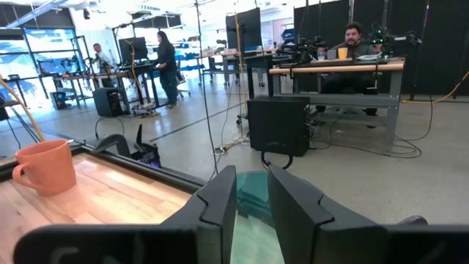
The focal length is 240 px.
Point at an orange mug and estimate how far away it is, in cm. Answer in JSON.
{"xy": [45, 158], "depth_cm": 45.9}
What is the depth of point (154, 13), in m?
5.04
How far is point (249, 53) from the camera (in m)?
2.68
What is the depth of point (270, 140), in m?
2.54
